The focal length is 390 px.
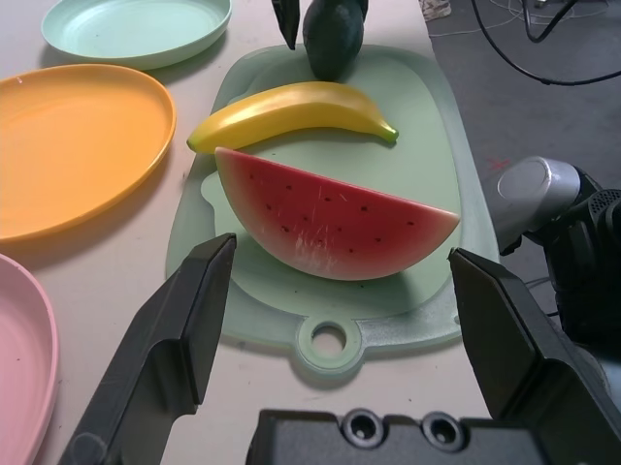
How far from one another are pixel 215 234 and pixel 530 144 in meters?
1.479

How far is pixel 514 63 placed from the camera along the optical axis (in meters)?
1.693

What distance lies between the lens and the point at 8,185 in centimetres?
26.7

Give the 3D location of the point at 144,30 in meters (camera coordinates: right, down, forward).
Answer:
(-0.176, -0.217, 0.401)

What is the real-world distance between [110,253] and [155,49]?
24.4 cm

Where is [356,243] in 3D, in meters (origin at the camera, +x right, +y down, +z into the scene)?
(0.024, 0.005, 0.195)

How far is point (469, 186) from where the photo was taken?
0.256 m

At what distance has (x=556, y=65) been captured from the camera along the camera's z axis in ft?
5.440

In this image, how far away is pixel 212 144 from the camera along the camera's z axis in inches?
10.31

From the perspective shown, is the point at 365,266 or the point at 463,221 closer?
the point at 365,266

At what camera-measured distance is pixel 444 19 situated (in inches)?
77.01

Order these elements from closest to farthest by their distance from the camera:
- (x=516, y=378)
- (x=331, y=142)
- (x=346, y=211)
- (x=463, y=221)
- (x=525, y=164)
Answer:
(x=516, y=378) → (x=346, y=211) → (x=463, y=221) → (x=331, y=142) → (x=525, y=164)

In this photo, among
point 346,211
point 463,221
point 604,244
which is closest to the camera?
point 346,211

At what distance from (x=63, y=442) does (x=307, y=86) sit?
0.257 m

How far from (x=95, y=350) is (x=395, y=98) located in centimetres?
28.0

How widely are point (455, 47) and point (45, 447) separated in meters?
2.080

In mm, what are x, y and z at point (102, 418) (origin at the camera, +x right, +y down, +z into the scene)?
(-34, 30, 63)

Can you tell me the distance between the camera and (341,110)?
277mm

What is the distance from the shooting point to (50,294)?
22.1 cm

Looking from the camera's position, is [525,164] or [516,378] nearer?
[516,378]

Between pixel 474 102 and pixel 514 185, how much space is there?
1253 millimetres

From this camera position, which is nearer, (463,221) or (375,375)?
(375,375)

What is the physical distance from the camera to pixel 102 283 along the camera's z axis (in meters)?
0.224
